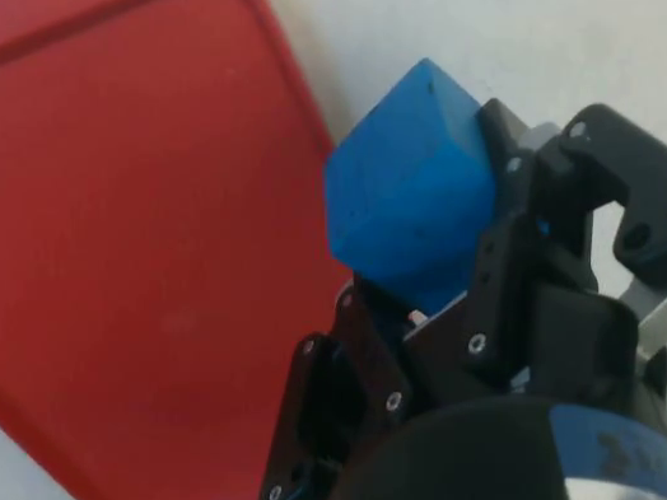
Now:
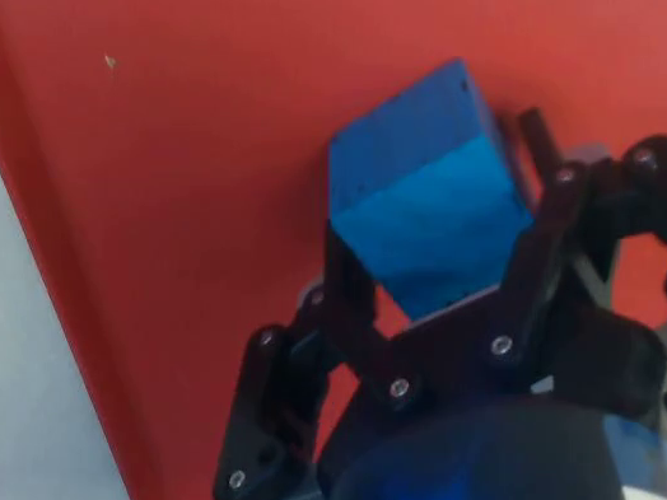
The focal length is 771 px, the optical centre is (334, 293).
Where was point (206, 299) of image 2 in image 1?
[37, 341]
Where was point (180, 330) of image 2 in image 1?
[33, 365]
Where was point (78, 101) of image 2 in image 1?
out of view
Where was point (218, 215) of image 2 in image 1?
[9, 286]
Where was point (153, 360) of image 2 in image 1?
[30, 389]
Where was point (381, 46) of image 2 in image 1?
[37, 161]
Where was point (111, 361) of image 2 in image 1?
[2, 396]
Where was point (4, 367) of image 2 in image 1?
out of view
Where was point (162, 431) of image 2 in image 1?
[66, 437]
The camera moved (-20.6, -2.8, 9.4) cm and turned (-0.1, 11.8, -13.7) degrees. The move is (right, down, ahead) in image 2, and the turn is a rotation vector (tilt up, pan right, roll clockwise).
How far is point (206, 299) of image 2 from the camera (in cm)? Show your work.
In image 1: (37, 341)
Lens distortion: small
Without the rotation = (37, 341) rotated by (0.1, -11.8, 13.7) degrees = (-166, 245)
Shift in x = -166 − 206 = -372 px
Pixels from centre = -166 − 334 = -500 px
Depth = (focal length × move right − pixels from centre × move ahead) ÷ shift = (771 × (-20.6) − (-500) × 9.4) ÷ (-372) = (-15882.6 − (-4700)) ÷ (-372) = -11182.6 ÷ (-372) = 30.1 cm
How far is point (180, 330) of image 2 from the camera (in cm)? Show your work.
In image 1: (33, 365)
Lens distortion: small
Without the rotation = (33, 365) rotated by (0.1, -11.8, 13.7) degrees = (-177, 270)
Shift in x = -177 − 180 = -357 px
Pixels from centre = -177 − 334 = -511 px
Depth = (focal length × move right − pixels from centre × move ahead) ÷ shift = (771 × (-20.6) − (-511) × 9.4) ÷ (-357) = (-15882.6 − (-4803.4)) ÷ (-357) = -11079.2 ÷ (-357) = 31.0 cm
